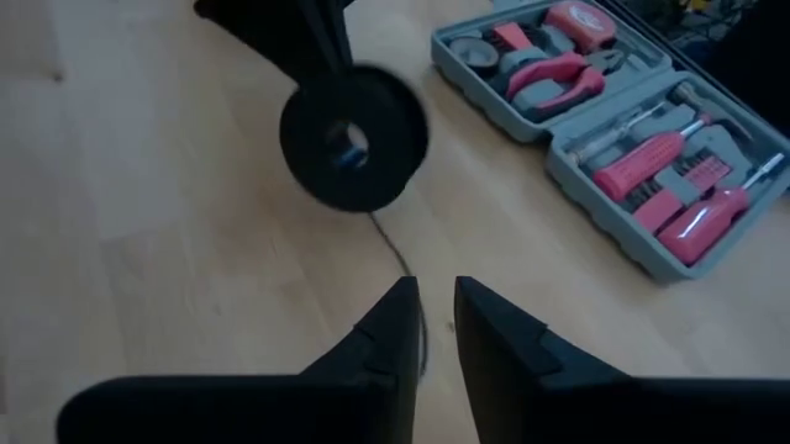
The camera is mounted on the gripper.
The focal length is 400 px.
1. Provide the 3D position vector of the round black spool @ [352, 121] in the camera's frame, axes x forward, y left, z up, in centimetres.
[18.7, 2.2, 4.8]
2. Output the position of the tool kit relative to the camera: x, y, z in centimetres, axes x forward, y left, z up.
[29.1, -19.7, 4.6]
